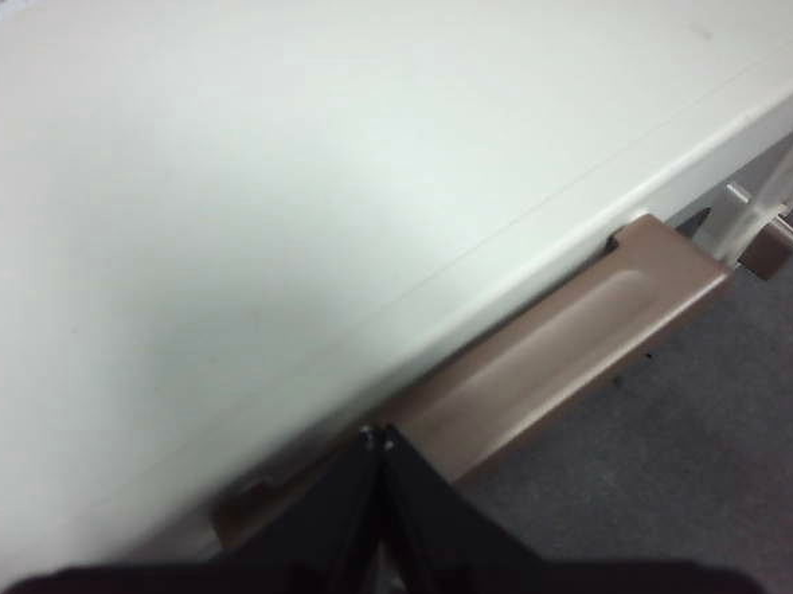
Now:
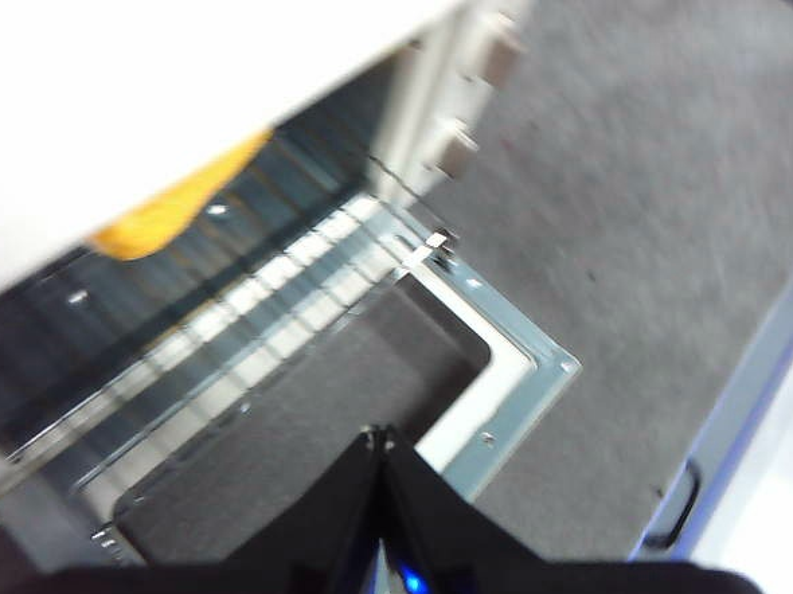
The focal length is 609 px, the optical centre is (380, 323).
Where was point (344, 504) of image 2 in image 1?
on the gripper
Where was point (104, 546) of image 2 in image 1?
out of view
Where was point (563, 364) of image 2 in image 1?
out of view
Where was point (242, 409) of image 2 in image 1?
hidden
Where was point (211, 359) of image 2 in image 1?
hidden
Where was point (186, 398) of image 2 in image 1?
hidden
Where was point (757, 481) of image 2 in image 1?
out of view
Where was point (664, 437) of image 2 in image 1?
out of view
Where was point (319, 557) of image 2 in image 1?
on the gripper
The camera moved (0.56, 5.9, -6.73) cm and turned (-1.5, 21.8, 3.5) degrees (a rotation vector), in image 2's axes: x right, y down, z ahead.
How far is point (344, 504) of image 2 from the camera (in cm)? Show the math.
In image 1: it moves with the camera, so can't triangulate
Depth by eye ≈ 9.4 cm
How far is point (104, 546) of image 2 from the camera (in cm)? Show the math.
In image 1: out of view, so can't triangulate
Depth by eye ≈ 32.6 cm
